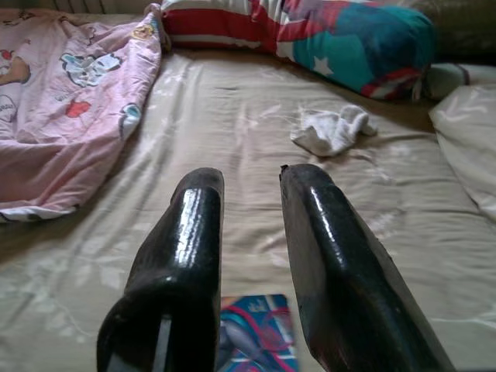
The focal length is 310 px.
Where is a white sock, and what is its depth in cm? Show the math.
Location: (332, 129)
Edges: (293, 142), (371, 122)
Apparent size = sqrt((371 - 293)**2 + (142 - 122)**2) = 81 px
Real size ~ 19.1 cm
Distance = focal length * real size / apparent size = 310 * 19.1 / 81 = 73.1 cm
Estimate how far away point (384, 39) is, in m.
0.684
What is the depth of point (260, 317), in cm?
38.5
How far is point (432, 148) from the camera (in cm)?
65.7
